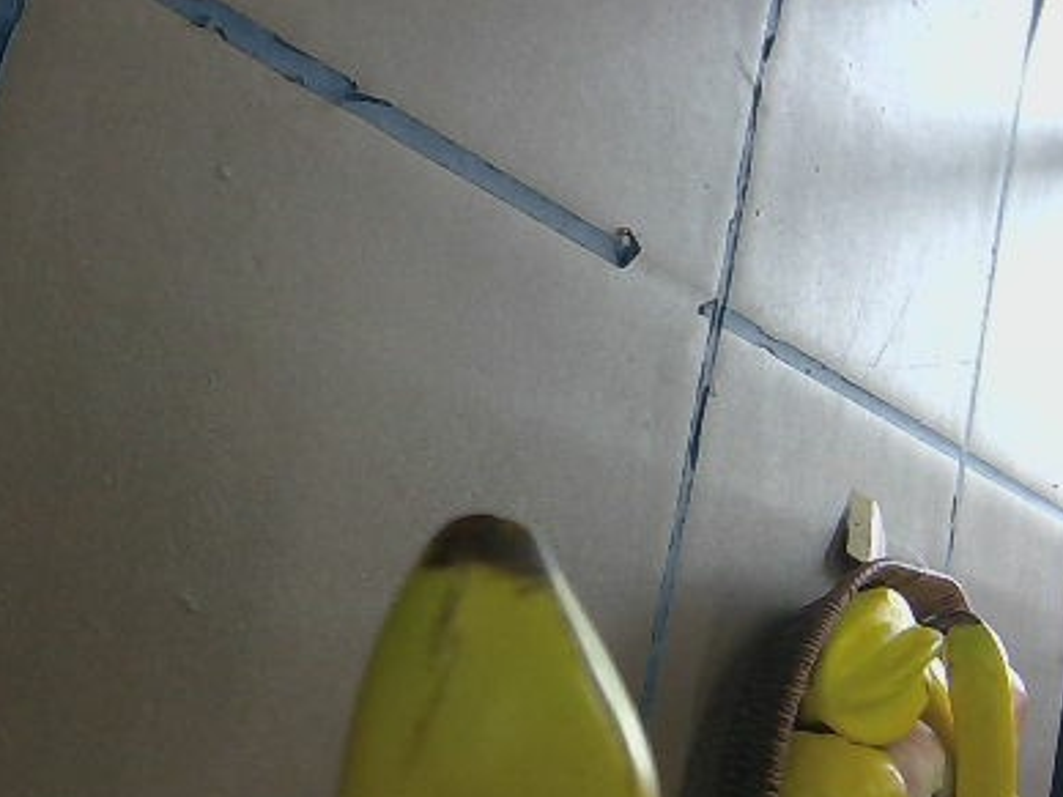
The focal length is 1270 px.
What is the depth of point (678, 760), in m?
0.60
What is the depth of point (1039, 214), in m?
1.00
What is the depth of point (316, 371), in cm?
40.2
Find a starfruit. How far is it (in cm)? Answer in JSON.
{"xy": [867, 686], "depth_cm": 62.5}
